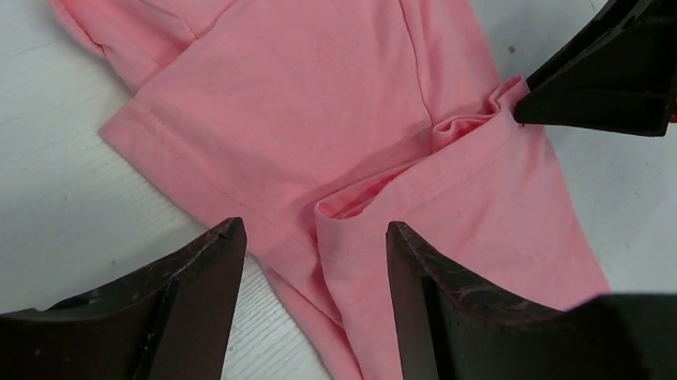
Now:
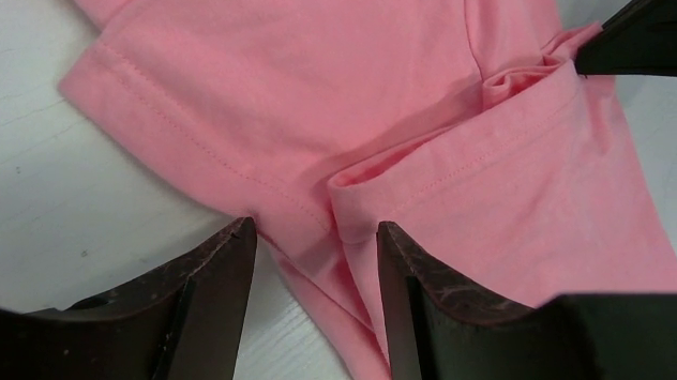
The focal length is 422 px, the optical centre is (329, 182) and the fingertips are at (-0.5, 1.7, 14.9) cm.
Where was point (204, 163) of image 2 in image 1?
[209, 192]
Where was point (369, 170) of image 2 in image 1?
[342, 200]
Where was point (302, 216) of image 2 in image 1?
[286, 236]
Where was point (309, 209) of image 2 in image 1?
[291, 230]
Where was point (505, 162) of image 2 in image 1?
[450, 193]
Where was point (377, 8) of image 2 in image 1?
[346, 69]
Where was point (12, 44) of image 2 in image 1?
[65, 101]
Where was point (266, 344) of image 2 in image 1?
[253, 340]
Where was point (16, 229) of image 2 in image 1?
[62, 244]
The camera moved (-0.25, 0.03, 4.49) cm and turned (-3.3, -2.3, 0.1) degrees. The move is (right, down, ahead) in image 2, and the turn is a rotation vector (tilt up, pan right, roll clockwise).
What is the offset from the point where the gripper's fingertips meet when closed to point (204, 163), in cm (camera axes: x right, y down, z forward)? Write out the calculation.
Same point in image 1: (209, 192)
Lens distortion: small
Corrected for the turn = (209, 192) rotated by (3.3, 2.3, -0.1) degrees = (227, 168)
Shift in x = 227 − 204 = 23 px
Pixels from centre = 227 − 329 = -102 px
Depth = (focal length × move right − pixels from centre × move ahead) ÷ shift = (422 × (-0.25) − (-102) × 4.49) ÷ 23 = (-105.5 − (-457.98)) ÷ 23 = 352.48 ÷ 23 = 15.3 cm
Right of the camera = (x − centre x) × depth ÷ focal length = (204 − 329) × 15.3 ÷ 422 = -4.5 cm
Down from the camera = (y − centre y) × depth ÷ focal length = (163 − 182) × 15.3 ÷ 422 = -0.7 cm
Offset = (right, down, depth) − fingertips = (-4.5, -0.7, 15.3) − (-0.5, 1.7, 14.9) = (-4.0, -2.4, 0.4) cm
If I closed now, would that point be between the fingertips? no
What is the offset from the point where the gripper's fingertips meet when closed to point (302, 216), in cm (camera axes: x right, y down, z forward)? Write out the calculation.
Same point in image 1: (286, 236)
Lens distortion: small
Corrected for the turn = (286, 236) rotated by (3.3, 2.3, -0.1) degrees = (303, 211)
Shift in y = 211 − 216 = -5 px, too small to triangulate
Depth ≈ 16.5 cm
Right of the camera = (x − centre x) × depth ÷ focal length = (302 − 329) × 16.5 ÷ 422 = -1.1 cm
Down from the camera = (y − centre y) × depth ÷ focal length = (216 − 182) × 16.5 ÷ 422 = 1.3 cm
Offset = (right, down, depth) − fingertips = (-1.1, 1.3, 16.5) − (-0.5, 1.7, 14.9) = (-0.6, -0.4, 1.6) cm
If I closed now, would that point be between the fingertips? maybe
